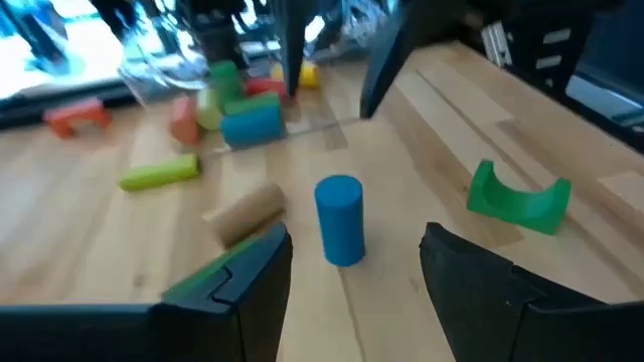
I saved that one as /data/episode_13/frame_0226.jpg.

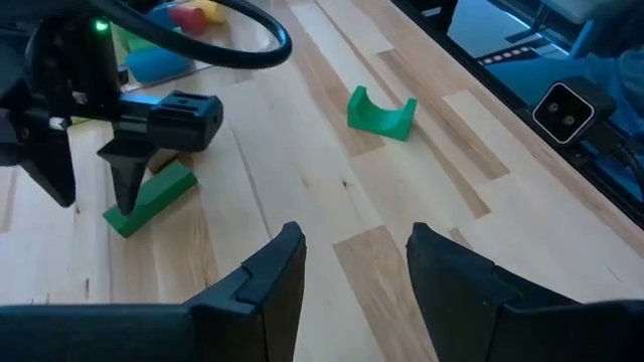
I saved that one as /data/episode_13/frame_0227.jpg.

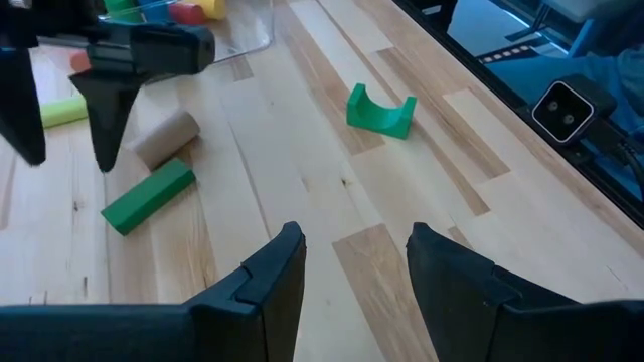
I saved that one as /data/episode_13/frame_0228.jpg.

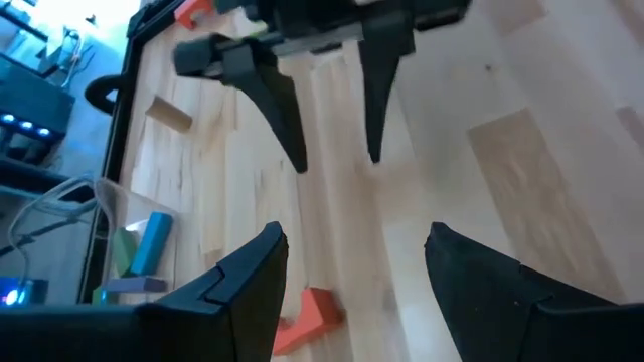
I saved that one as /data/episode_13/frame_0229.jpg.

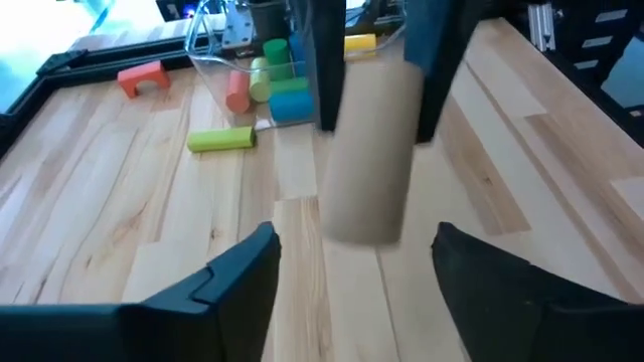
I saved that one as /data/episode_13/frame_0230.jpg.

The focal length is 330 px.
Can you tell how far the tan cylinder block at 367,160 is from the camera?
~4.1 in
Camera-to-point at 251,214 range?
~12.6 in
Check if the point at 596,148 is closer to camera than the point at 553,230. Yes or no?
no
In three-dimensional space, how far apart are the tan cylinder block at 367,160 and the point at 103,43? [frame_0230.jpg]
~27.7 in
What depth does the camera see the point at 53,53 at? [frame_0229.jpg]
~134.5 in
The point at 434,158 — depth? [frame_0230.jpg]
~13.3 in
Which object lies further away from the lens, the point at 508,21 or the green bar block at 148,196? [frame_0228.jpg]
the point at 508,21
